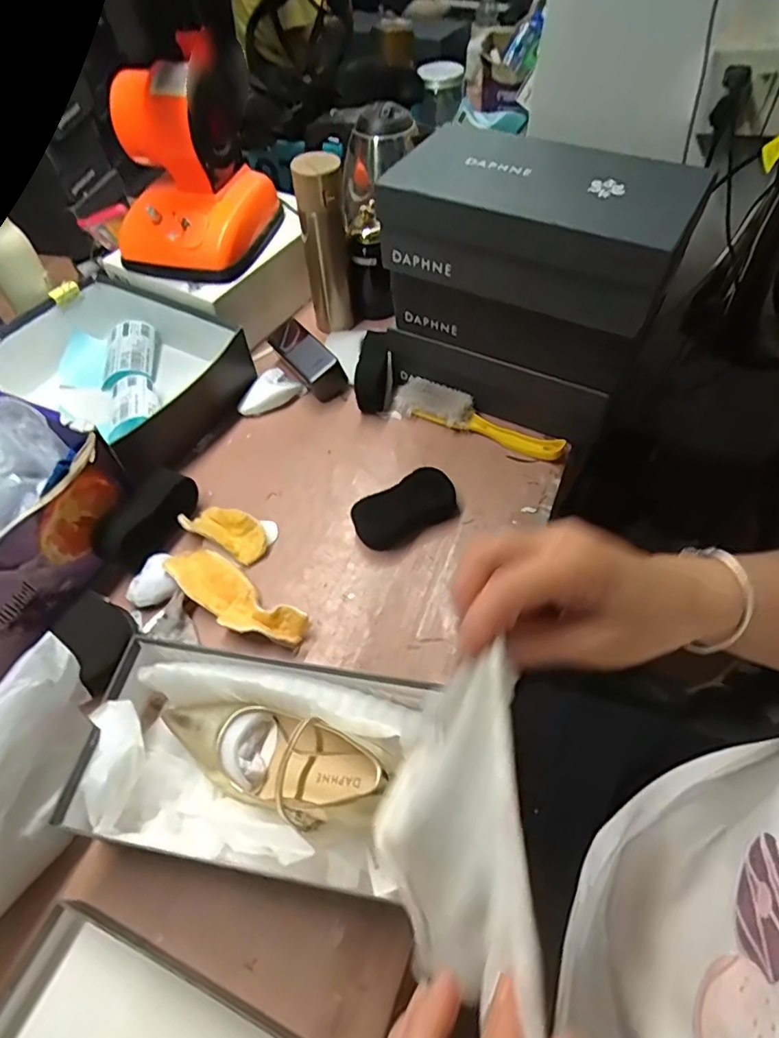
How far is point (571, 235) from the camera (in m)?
0.52
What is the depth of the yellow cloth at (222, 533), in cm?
64.0
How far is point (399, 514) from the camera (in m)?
0.63
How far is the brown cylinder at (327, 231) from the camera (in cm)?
78.1
